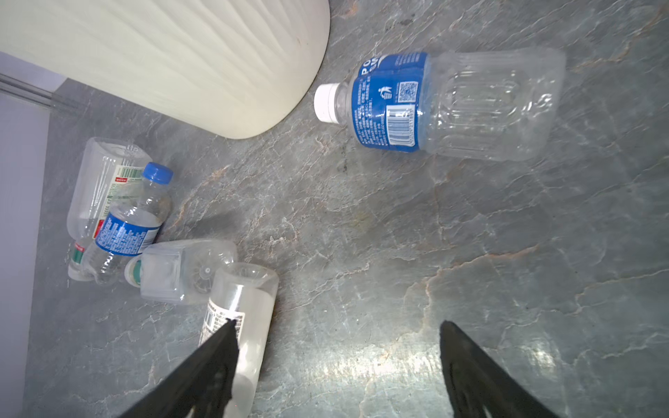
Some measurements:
Where in 3D space is the blue-labelled bottle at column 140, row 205, relative to the camera? Use the camera axes x right, y up, z backward and give the answer in millimetres.
(-264, -5, -312)
